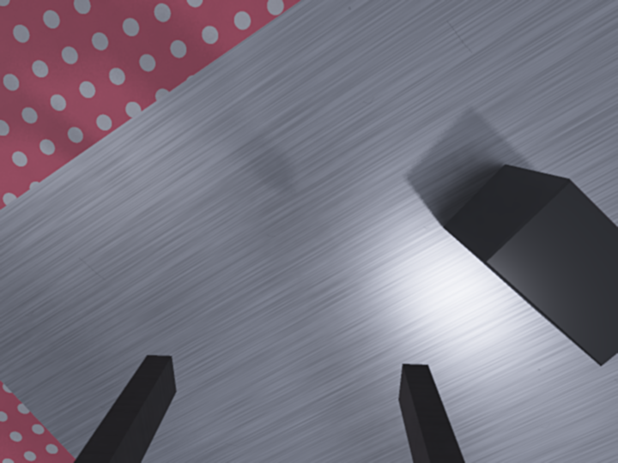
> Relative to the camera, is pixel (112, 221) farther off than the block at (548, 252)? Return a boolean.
true
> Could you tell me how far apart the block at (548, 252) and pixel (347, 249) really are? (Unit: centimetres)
approximately 9.0 centimeters
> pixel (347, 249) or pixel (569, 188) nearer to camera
pixel (569, 188)
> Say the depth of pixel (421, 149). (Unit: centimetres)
approximately 18.8 centimeters
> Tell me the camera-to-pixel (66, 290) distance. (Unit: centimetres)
approximately 21.2 centimeters
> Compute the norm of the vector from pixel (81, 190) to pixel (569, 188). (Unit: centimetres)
approximately 21.7 centimeters
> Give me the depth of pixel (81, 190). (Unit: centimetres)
approximately 19.6 centimeters
